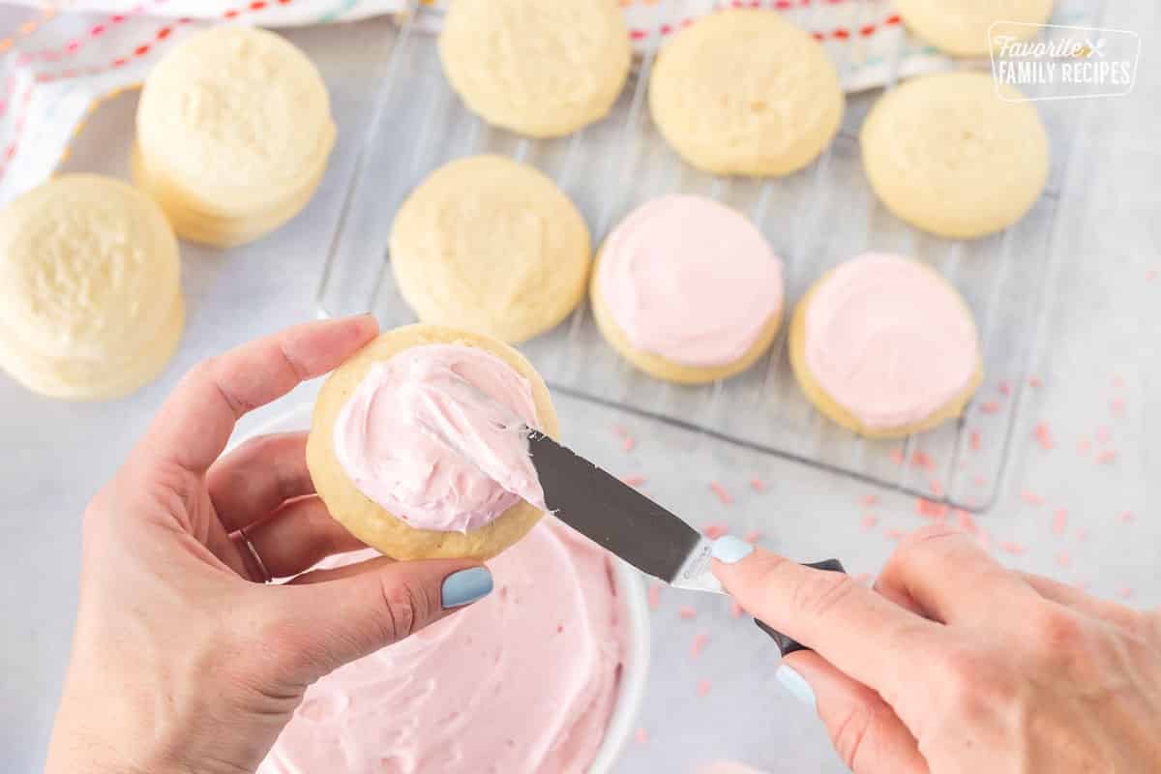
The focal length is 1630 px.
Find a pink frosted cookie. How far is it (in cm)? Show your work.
Pixel: (687, 289)
Endpoints: (606, 243), (771, 338)
Size in the image = sqrt((771 - 606)^2 + (338 - 243)^2) = 190 px
Physical size: about 6.9 cm
Depth = focal length * physical size / size in the image = 1630 * 6.9 / 190 = 59.2 cm
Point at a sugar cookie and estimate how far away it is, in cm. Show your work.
Pixel: (411, 458)
Endpoints: (411, 325), (436, 557)
Size in the image = sqrt((436 - 411)^2 + (557 - 325)^2) = 233 px
Physical size: about 6.1 cm
Depth = focal length * physical size / size in the image = 1630 * 6.1 / 233 = 42.7 cm
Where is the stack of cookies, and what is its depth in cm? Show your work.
Pixel: (232, 135)
Endpoints: (202, 243), (260, 31)
Size in the image = sqrt((260 - 202)^2 + (243 - 31)^2) = 220 px
Physical size: about 7.8 cm
Depth = focal length * physical size / size in the image = 1630 * 7.8 / 220 = 57.8 cm
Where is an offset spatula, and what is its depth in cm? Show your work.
Pixel: (615, 511)
Endpoints: (448, 385), (800, 646)
Size in the image = sqrt((800 - 448)^2 + (646 - 385)^2) = 438 px
Physical size: about 11.5 cm
Depth = focal length * physical size / size in the image = 1630 * 11.5 / 438 = 42.8 cm
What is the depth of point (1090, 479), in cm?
62.5
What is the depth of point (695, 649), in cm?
58.8
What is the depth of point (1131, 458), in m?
0.629
